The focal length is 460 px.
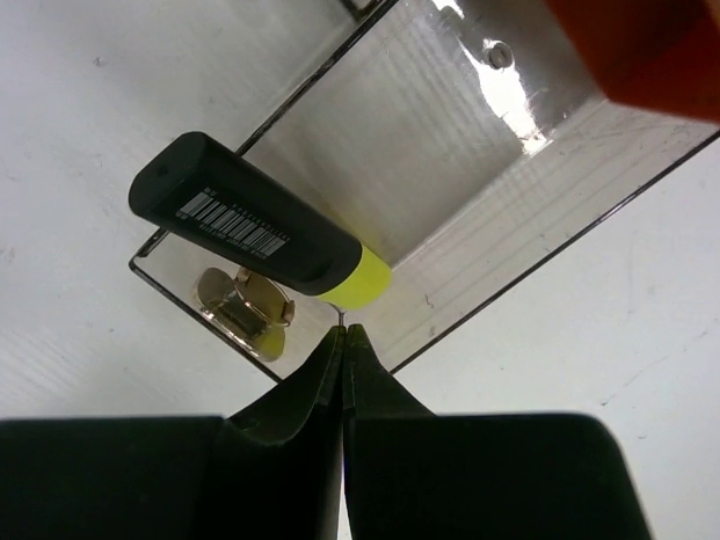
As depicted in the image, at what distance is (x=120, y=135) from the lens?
0.551 feet

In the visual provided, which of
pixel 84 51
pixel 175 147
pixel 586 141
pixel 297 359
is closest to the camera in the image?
pixel 175 147

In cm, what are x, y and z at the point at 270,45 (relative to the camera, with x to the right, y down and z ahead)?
(-3.1, -7.7, 15.8)

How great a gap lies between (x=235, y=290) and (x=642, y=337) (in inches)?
7.61

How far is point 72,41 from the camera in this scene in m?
0.154

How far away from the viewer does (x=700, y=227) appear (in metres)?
0.195

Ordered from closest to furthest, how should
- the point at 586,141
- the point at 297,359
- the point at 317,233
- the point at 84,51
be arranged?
the point at 317,233 → the point at 84,51 → the point at 586,141 → the point at 297,359

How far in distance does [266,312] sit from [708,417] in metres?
0.249

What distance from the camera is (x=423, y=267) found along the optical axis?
0.645 feet

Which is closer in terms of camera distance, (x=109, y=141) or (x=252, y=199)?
(x=252, y=199)

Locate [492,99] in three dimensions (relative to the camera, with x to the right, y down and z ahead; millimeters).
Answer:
(49, -63, 168)

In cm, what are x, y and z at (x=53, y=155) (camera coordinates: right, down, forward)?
(-11.4, -4.2, 17.0)

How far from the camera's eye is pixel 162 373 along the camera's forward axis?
214 millimetres

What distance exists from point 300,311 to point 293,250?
0.079m

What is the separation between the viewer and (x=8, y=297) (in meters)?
0.194

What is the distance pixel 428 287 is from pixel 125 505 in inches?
6.98

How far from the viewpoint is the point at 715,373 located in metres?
0.231

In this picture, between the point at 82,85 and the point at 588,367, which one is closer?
the point at 82,85

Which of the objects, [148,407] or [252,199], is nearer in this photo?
[252,199]

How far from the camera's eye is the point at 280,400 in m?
0.086

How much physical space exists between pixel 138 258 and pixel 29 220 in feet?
0.140

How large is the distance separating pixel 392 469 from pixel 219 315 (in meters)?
0.118

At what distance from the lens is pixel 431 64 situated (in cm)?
16.3
